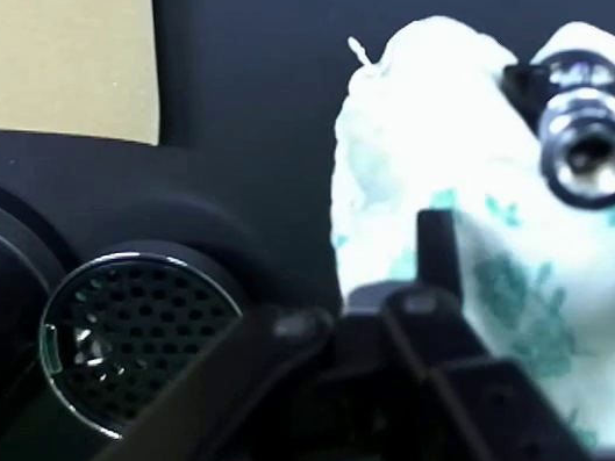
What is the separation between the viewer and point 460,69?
0.575 ft

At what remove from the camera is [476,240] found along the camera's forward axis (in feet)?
0.514

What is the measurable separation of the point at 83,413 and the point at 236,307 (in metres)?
0.089

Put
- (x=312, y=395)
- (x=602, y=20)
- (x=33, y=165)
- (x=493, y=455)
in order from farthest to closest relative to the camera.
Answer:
(x=33, y=165) > (x=602, y=20) > (x=312, y=395) > (x=493, y=455)

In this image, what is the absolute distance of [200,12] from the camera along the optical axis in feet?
1.149

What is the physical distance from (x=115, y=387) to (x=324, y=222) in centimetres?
11.6

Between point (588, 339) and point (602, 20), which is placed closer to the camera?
point (588, 339)

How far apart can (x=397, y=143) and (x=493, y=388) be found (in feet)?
0.282

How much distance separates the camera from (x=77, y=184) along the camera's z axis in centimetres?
38.6

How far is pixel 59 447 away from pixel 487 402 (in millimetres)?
378

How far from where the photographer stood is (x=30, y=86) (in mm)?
366

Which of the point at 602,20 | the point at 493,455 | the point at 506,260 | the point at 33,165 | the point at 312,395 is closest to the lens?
the point at 493,455

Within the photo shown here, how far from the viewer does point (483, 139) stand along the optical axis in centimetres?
15.9

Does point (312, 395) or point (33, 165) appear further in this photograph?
point (33, 165)

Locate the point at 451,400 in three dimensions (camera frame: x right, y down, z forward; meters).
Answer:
(0.016, 0.019, 0.096)

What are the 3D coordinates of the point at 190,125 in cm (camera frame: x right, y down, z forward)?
(-4.9, -4.5, 36.9)

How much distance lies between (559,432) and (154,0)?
0.980ft

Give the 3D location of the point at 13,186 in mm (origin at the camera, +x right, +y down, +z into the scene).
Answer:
(-126, -20, 389)

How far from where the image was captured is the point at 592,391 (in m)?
0.166

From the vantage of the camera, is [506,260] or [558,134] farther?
[506,260]

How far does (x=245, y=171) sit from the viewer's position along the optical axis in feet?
1.227

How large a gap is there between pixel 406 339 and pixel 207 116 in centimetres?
26.3

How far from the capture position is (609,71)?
0.162m
